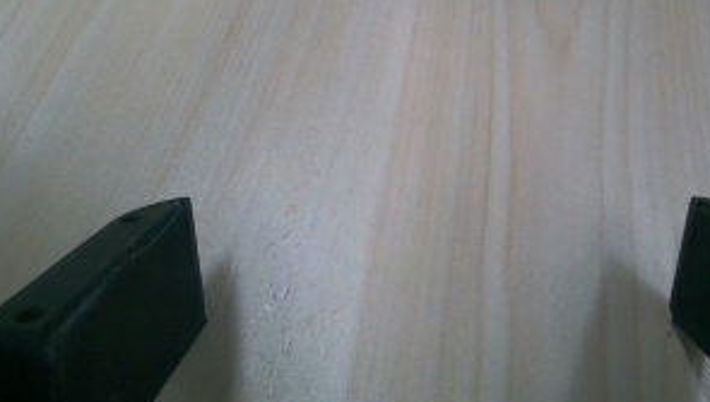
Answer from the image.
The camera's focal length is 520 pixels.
need distance the point at [167, 92] to the point at [167, 338]
Report lengths in cm.
6.8 cm.

How do the point at [342, 128] and the point at [561, 388] compare, which is closer to the camera?
The point at [561, 388].

For my depth test, please say which of the point at [167, 338] and the point at [32, 164] is the farther object.
The point at [32, 164].

